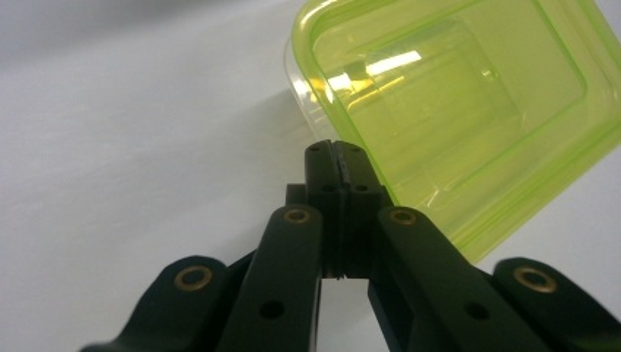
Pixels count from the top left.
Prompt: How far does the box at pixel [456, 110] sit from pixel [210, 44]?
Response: Roughly 13.6 cm.

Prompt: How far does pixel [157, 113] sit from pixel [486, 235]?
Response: Roughly 17.5 cm.

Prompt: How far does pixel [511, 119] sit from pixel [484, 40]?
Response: Roughly 5.1 cm.

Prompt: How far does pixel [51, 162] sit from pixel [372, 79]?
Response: Roughly 14.9 cm.

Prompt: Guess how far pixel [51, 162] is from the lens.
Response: Roughly 12.4 cm.

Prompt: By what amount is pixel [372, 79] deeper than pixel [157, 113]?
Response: Roughly 3.2 cm.

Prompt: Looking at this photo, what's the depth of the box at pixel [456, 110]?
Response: Roughly 18.0 cm.

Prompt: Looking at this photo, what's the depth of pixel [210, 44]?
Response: Roughly 14.9 cm.

